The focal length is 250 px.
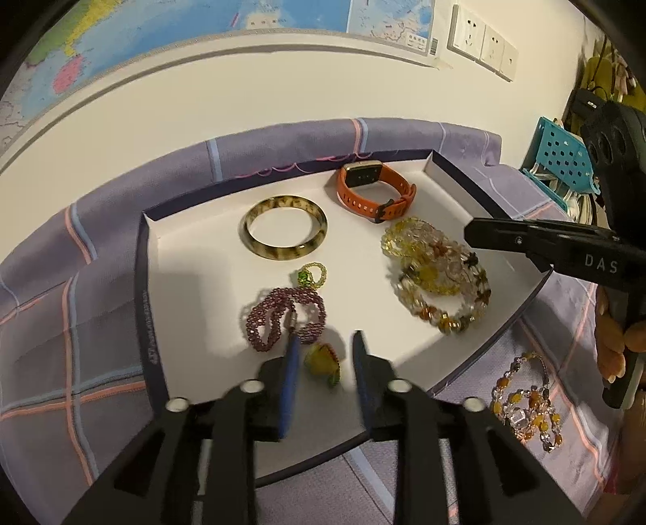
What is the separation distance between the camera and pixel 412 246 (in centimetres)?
17.2

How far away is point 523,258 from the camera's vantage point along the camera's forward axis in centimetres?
18.3

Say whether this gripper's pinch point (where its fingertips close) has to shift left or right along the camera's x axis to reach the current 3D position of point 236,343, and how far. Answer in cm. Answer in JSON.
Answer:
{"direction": "left", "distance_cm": 4.9}

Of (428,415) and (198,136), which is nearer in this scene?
(428,415)

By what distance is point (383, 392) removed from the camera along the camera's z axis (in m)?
0.08

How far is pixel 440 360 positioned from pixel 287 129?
25.6 cm

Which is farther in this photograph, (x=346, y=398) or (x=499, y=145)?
(x=499, y=145)

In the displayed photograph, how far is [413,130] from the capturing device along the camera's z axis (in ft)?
0.95

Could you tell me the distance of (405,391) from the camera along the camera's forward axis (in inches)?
2.87

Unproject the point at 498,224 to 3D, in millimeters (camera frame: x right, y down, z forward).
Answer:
(111, -34, 126)

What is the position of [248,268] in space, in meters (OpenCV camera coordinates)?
(-0.050, -0.007, 0.160)

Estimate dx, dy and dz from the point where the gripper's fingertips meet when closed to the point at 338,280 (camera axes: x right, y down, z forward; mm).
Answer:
(10, -34, 31)

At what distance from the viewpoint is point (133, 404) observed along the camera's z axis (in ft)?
0.33

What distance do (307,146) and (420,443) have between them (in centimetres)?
26.9

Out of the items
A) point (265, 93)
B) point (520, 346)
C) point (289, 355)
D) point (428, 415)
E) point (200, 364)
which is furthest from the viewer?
point (265, 93)

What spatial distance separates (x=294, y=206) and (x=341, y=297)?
89mm

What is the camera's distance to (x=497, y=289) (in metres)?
0.17

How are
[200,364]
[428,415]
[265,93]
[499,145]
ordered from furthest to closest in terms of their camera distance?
[499,145] > [265,93] > [200,364] > [428,415]

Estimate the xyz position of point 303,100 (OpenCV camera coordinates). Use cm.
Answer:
(-2.3, -19.4, 21.8)

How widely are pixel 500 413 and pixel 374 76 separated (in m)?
0.36

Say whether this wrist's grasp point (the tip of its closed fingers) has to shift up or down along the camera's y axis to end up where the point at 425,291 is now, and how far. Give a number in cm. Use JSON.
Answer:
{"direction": "up", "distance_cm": 2.6}

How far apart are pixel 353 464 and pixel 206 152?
0.27 metres

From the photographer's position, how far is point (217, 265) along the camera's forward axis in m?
0.16

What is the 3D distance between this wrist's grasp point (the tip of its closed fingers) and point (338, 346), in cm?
1.1

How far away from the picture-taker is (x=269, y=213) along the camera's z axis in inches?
7.45

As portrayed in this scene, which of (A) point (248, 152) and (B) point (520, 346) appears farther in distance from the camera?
(A) point (248, 152)

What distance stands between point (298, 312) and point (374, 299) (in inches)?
1.94
